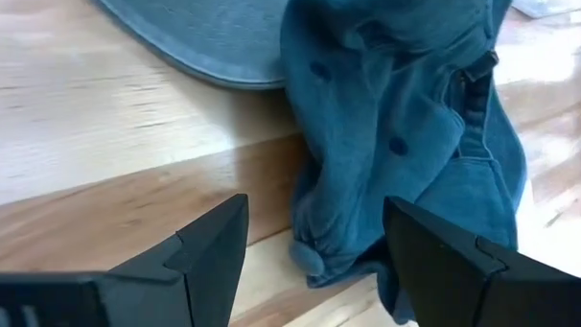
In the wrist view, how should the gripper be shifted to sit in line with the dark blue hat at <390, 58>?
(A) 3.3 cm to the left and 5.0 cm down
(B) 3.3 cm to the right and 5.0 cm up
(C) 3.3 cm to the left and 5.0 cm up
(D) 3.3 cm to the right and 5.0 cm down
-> (B)
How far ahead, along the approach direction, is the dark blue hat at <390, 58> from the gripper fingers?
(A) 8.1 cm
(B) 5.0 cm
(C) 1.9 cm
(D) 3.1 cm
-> (B)
